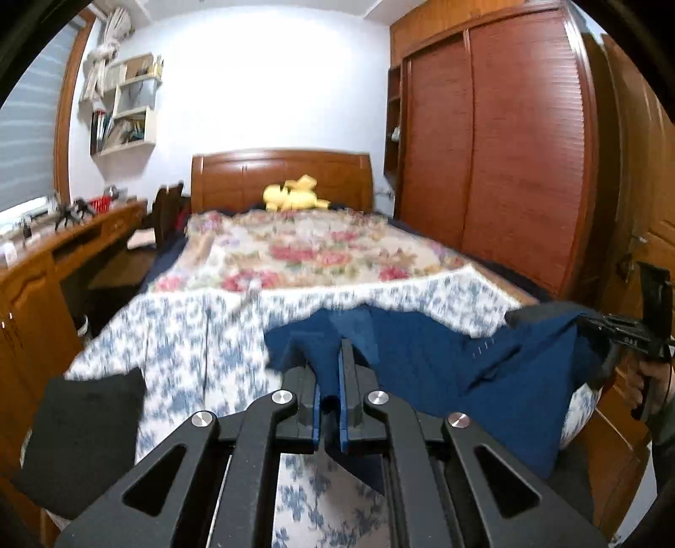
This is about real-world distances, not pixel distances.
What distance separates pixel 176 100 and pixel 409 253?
1.938 meters

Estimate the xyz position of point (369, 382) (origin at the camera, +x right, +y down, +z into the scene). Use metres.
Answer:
(0.013, 0.035, 0.088)

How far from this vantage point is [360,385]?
86mm

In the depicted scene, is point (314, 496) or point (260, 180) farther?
point (260, 180)

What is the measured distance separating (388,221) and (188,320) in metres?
1.405

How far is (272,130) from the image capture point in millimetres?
1668

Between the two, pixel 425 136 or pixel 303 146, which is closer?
pixel 425 136

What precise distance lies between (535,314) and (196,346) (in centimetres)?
83.8

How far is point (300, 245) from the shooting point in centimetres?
125.6

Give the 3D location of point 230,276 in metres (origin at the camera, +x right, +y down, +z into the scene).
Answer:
(-0.354, -0.025, 0.863)

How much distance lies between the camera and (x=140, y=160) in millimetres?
1412

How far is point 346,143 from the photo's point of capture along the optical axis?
1866 millimetres

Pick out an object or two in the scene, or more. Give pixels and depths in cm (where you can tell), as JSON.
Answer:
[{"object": "wooden headboard", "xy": [236, 177], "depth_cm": 166.1}, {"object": "yellow plush toy", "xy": [292, 195], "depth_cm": 167.8}, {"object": "dark cushion", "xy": [80, 429]}, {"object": "bed", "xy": [190, 329], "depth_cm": 56.8}, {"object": "navy blazer", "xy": [443, 371]}, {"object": "wardrobe", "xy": [506, 168], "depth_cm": 87.2}]

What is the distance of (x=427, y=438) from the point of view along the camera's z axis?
0.209 ft

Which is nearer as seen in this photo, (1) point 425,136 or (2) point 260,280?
(2) point 260,280

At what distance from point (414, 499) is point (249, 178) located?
1.927 metres

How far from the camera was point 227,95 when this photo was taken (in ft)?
4.720

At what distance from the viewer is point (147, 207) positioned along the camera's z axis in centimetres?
157.7
